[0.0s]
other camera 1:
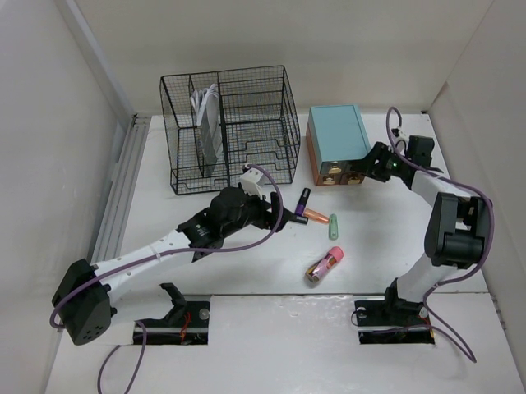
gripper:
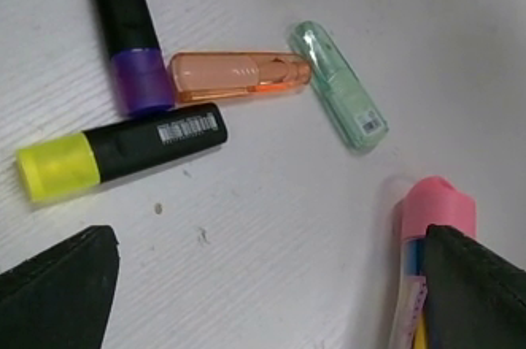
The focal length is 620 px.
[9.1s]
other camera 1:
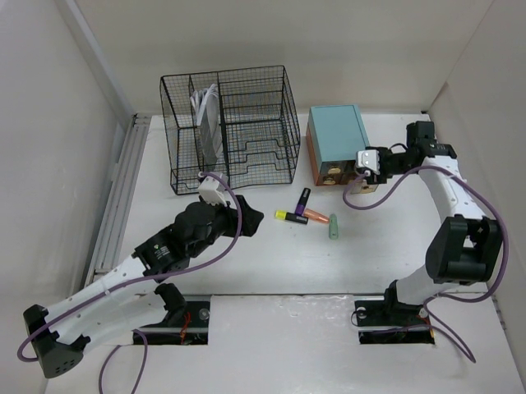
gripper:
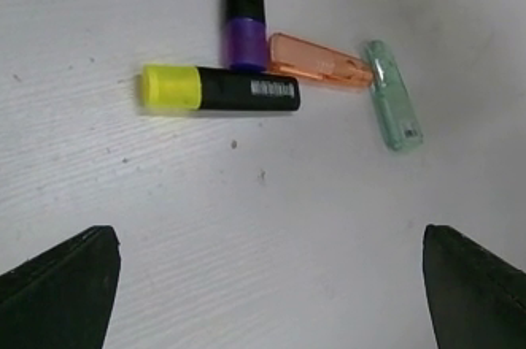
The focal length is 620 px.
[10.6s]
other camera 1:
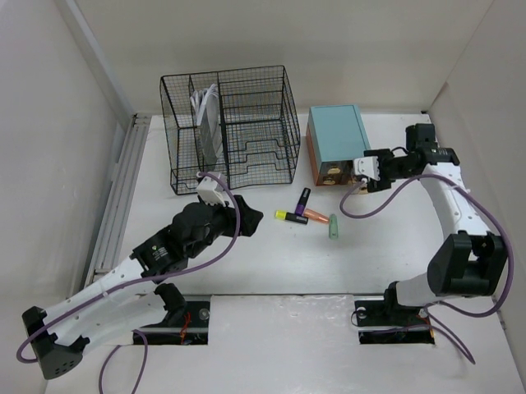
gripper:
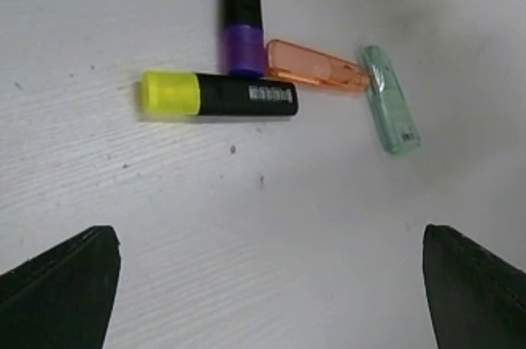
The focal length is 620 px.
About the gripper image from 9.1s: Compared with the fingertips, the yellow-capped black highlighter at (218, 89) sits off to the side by 1.5 inches to the left.
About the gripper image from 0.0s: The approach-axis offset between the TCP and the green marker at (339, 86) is 7.5 inches.
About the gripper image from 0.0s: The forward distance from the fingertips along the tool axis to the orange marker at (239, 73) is 6.9 inches.
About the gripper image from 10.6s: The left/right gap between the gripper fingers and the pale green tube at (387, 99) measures 3.1 inches to the right.
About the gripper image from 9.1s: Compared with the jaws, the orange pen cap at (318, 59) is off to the right.
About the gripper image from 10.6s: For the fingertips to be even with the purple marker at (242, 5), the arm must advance 10.3 inches.
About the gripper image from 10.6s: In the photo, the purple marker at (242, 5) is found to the left of the gripper.
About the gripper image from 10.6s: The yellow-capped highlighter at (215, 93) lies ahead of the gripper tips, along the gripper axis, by 7.8 inches.
